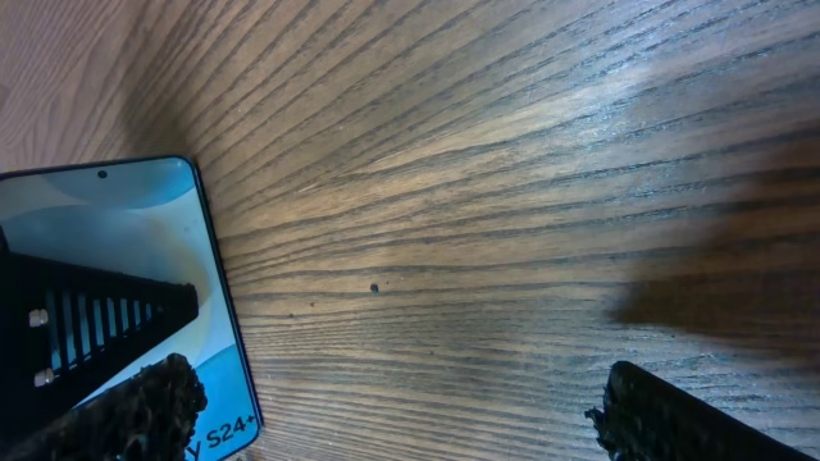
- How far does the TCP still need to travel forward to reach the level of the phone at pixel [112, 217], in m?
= 0.090
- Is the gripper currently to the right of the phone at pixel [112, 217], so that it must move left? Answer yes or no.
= Yes.
